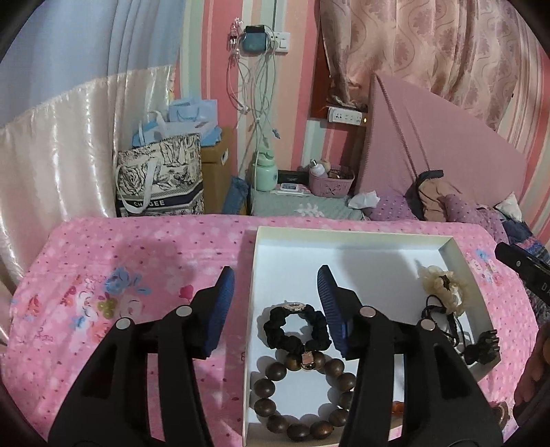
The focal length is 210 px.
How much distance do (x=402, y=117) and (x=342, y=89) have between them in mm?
278

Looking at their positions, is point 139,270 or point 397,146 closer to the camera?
point 139,270

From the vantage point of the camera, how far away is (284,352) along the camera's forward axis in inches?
6.94

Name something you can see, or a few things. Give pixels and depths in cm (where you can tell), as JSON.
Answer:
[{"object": "shallow white tray", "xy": [347, 240], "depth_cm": 27.2}, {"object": "printed tote bag", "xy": [160, 175], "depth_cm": 47.2}, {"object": "wooden bead bracelet", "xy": [302, 399]}, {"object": "black scrunchie", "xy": [295, 330], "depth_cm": 19.5}, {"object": "pink cloth", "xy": [137, 275], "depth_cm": 21.2}]

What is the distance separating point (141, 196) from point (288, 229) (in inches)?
16.67

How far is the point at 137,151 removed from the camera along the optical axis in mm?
420

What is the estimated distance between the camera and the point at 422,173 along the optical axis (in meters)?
0.81

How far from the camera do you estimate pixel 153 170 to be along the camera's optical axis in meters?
0.43

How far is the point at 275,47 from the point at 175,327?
0.85 meters

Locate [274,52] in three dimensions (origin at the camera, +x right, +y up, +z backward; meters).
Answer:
(0.000, 0.618, -0.614)

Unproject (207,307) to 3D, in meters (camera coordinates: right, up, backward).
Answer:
(-0.028, -0.037, -0.081)

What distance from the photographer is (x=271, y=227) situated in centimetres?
25.9

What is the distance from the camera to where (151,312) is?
0.19 m

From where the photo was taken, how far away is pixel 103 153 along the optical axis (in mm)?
303

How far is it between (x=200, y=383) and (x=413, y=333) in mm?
181

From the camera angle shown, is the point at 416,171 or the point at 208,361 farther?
the point at 416,171

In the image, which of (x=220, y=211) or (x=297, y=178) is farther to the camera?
(x=297, y=178)

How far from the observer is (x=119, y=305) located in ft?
0.59
